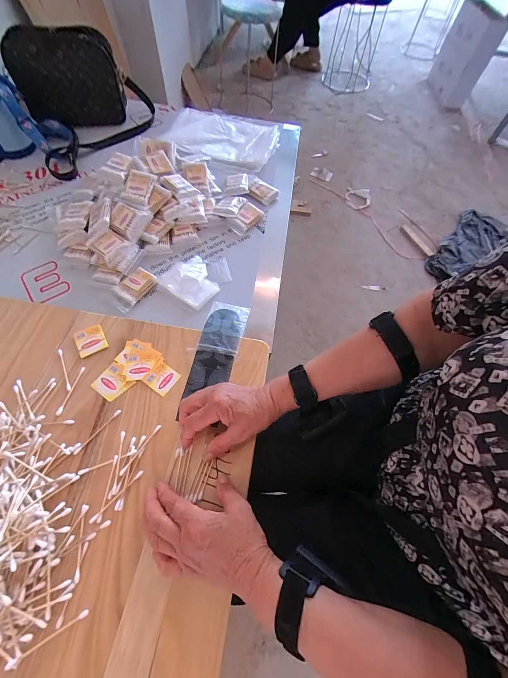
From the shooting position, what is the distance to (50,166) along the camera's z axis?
0.71m

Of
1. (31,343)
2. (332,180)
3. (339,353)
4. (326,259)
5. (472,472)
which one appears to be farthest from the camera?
(332,180)

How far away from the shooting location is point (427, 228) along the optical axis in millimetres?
1361

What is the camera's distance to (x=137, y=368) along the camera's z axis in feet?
1.36

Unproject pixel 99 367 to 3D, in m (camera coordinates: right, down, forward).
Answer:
(-0.229, 0.042, 0.416)

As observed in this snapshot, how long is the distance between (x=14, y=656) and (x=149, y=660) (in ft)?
0.41

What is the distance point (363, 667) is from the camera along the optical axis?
0.20 m

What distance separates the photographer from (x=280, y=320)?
1.08m

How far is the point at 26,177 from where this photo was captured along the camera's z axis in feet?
2.23

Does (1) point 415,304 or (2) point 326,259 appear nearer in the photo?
(1) point 415,304

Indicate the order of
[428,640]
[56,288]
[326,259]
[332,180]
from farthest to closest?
[332,180] > [326,259] > [56,288] > [428,640]

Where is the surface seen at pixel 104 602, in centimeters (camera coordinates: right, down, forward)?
(-15.6, 27.4, 29.1)

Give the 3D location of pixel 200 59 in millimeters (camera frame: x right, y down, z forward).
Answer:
(-361, -1898, 1900)

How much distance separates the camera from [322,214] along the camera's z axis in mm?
1382

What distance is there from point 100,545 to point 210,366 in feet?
0.80

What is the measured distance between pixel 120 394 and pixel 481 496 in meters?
0.40

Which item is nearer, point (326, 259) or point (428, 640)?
point (428, 640)

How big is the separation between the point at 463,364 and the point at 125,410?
38.6cm

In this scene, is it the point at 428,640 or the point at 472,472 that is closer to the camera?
the point at 472,472

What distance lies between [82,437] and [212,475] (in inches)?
7.05

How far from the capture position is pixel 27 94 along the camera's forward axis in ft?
2.40

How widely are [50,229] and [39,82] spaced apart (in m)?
0.44

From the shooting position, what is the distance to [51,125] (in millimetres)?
714
